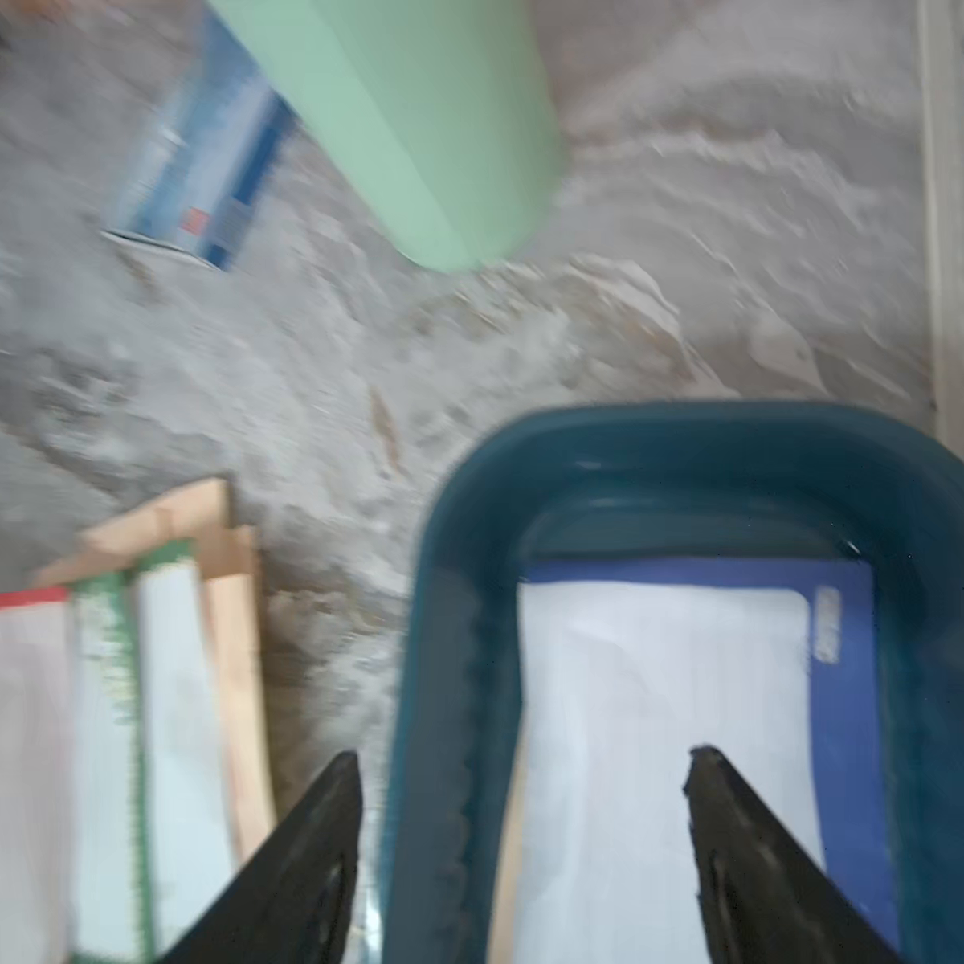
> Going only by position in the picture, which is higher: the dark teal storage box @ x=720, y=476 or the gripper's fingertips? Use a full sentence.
In the picture, the dark teal storage box @ x=720, y=476 appears higher than the gripper's fingertips.
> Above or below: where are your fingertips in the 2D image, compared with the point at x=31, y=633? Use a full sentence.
The fingertips appear below the point at x=31, y=633 in the 2D image.
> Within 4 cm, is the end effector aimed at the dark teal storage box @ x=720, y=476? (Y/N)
N
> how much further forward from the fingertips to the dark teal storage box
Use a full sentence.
Ignoring sideways offset, the dark teal storage box is ahead of the fingertips along the approach axis by 11.8 cm.
